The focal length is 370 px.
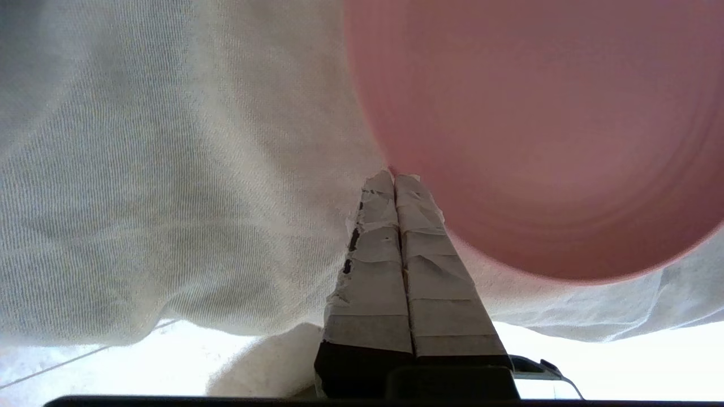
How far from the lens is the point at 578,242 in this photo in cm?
16.4

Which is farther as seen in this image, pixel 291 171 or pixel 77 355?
pixel 77 355

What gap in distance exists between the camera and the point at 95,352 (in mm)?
544

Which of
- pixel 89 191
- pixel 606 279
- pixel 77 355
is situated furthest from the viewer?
pixel 77 355

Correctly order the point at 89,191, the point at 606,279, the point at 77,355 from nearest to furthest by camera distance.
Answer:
the point at 89,191 → the point at 606,279 → the point at 77,355

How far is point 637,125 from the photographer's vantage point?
0.560ft

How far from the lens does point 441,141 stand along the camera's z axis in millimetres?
155

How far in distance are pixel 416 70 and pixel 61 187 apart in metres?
0.13

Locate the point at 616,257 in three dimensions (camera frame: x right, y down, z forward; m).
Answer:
(0.109, 0.021, 0.158)

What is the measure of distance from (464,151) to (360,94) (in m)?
0.05

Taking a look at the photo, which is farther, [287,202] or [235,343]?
[235,343]

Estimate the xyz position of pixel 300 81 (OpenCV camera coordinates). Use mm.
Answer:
(-23, -46, 132)

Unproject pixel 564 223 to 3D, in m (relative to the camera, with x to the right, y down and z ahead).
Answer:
(0.092, 0.007, 0.167)

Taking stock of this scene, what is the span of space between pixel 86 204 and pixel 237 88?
0.07 meters

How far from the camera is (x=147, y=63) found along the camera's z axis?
12.3cm

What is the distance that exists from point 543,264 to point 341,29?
0.406ft

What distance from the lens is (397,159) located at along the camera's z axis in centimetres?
14.6

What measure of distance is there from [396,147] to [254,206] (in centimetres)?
5.9

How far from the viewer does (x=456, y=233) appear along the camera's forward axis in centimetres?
14.7

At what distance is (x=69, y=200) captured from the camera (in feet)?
0.40

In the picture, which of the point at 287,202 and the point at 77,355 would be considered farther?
the point at 77,355

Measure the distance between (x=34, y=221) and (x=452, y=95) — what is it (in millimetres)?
158

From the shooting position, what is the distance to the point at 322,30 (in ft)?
0.43
